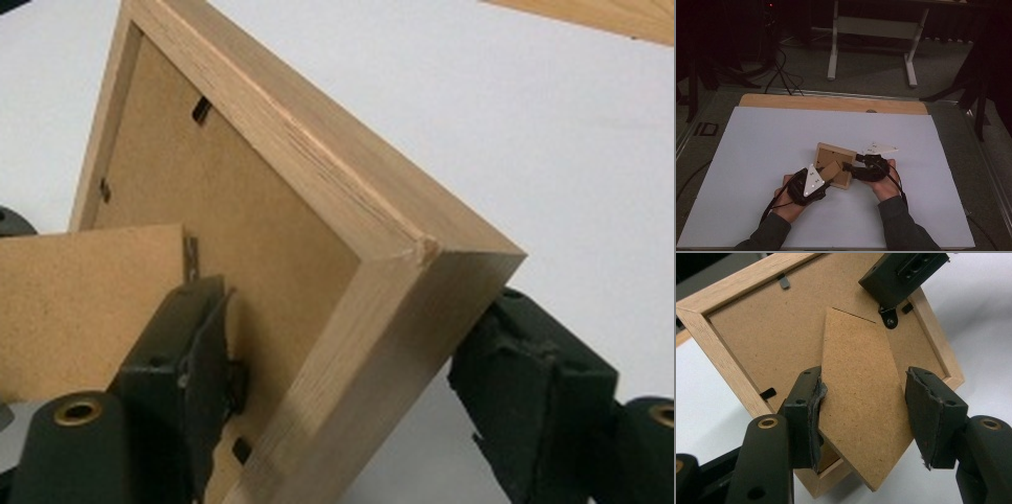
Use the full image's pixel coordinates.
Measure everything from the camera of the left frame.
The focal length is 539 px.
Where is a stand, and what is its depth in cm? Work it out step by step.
Location: (13, 307)
Endpoints: (13, 238), (29, 402)
Size in pixels = sqrt((29 - 13)**2 + (402 - 238)**2) = 165 px
Actual size ~ 3.8 cm
Distance = focal length * actual size / size in pixels = 539 * 3.8 / 165 = 12.4 cm
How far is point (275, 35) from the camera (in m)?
0.34
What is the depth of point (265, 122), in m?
0.09
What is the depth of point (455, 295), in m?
0.07
